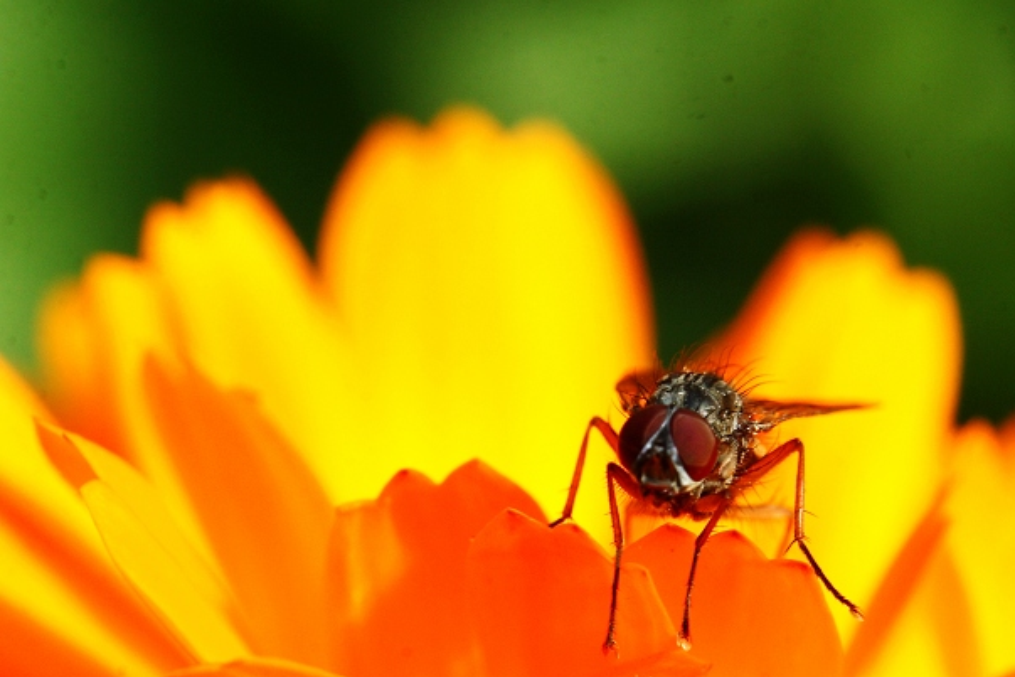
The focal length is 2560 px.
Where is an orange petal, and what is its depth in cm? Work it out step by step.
Pixel: (483, 292)
Edge pixels: (436, 120), (547, 504)
Size in the image = sqrt((547 - 436)^2 + (504 - 120)^2) = 400 px
True size ≈ 1.0 cm
Depth = focal length * true size / size in the image = 2560 * 1.0 / 400 = 6.4 cm
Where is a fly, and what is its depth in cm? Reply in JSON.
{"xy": [694, 462], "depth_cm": 5.1}
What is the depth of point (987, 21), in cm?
7.0
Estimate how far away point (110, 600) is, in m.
0.053
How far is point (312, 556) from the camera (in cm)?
5.1
